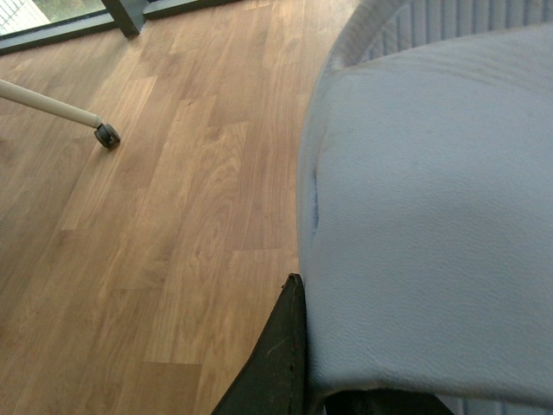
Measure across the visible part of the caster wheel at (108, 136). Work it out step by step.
Actual size ≈ 5.7 cm
Edges: (99, 126), (115, 145)
Apparent size = √((115 − 99)² + (145 − 126)²) = 25 px
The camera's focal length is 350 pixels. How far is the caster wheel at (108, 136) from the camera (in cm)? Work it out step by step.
Depth = focal length × actual size ÷ apparent size = 350 × 5.7 ÷ 25 = 79.8 cm
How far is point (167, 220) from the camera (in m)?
0.69
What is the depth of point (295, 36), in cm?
88.5
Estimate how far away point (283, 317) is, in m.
0.07
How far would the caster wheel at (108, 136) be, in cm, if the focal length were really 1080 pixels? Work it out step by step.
Depth = focal length × actual size ÷ apparent size = 1080 × 5.7 ÷ 25 = 246.2 cm
